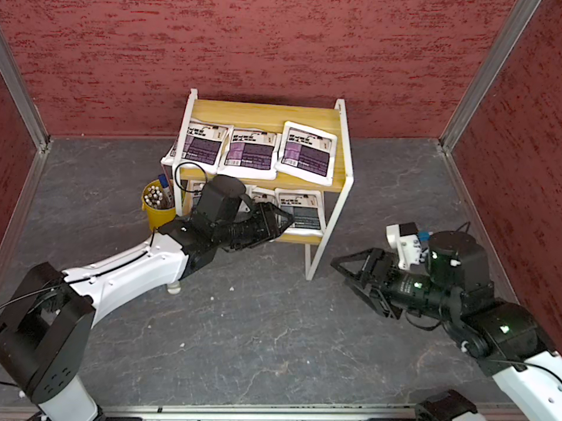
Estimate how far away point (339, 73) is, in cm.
109.8
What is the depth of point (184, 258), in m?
0.61
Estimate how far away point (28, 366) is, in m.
0.46
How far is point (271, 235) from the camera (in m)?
0.73
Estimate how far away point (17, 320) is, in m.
0.47
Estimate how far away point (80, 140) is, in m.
1.24
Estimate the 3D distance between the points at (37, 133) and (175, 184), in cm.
69.5
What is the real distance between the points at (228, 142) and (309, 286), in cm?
40.3
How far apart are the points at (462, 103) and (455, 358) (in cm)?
66.9
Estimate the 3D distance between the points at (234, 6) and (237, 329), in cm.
70.2
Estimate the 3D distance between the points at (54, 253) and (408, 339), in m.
0.80
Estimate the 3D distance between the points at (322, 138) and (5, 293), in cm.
75.5
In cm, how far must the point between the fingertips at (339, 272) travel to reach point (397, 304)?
11.2
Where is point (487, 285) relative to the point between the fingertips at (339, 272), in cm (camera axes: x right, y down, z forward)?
14.1, -2.3, -18.0
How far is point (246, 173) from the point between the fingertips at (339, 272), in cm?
23.1
